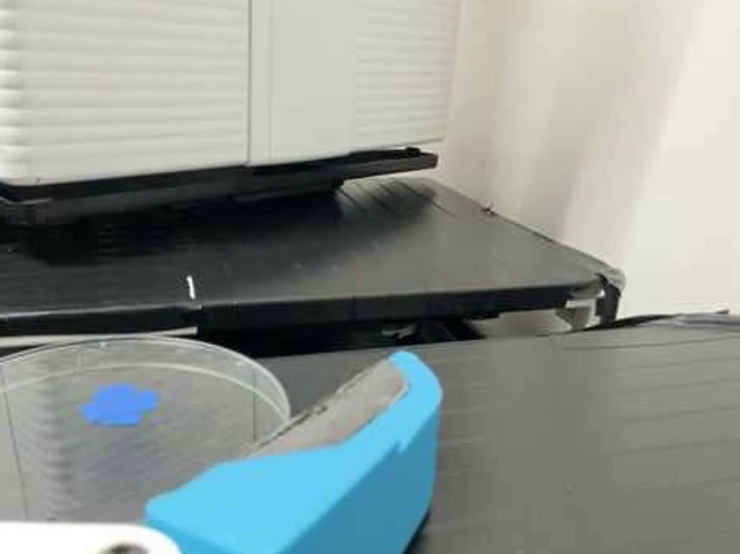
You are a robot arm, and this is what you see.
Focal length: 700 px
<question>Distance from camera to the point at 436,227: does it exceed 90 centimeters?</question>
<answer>no</answer>
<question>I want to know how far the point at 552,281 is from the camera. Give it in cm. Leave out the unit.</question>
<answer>33.7</answer>
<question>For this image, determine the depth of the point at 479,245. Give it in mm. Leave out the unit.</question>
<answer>390</answer>
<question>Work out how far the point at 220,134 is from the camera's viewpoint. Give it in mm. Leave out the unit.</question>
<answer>365</answer>
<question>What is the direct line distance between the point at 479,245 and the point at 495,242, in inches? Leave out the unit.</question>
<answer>0.5</answer>
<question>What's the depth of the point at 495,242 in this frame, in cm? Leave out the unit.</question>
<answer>39.5</answer>
